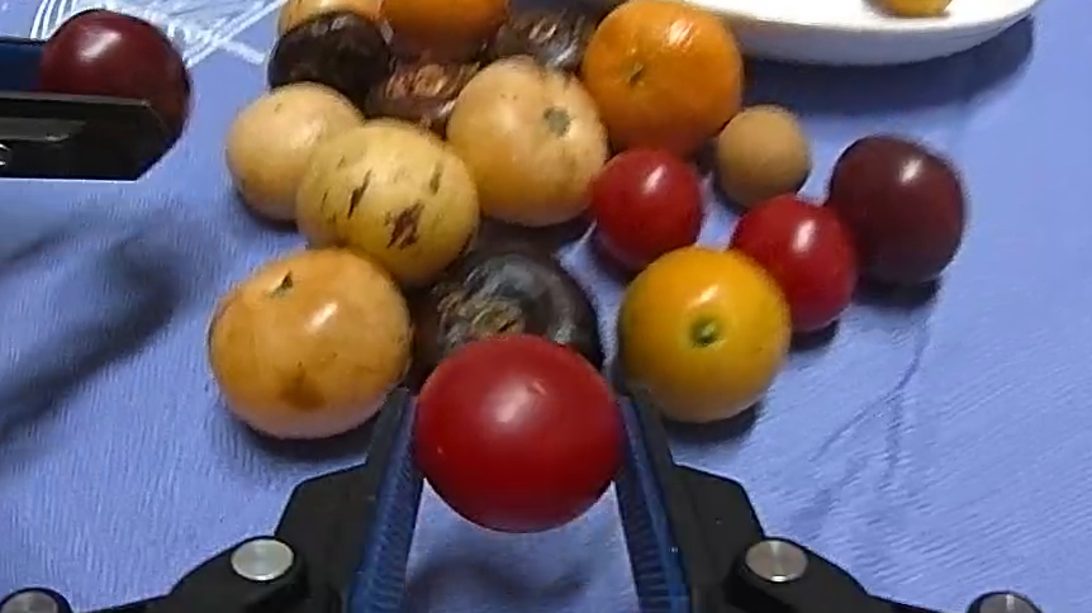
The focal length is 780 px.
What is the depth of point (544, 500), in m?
0.101
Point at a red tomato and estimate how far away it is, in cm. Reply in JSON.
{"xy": [518, 435], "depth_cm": 10.2}
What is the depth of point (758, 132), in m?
0.206
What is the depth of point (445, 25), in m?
0.259
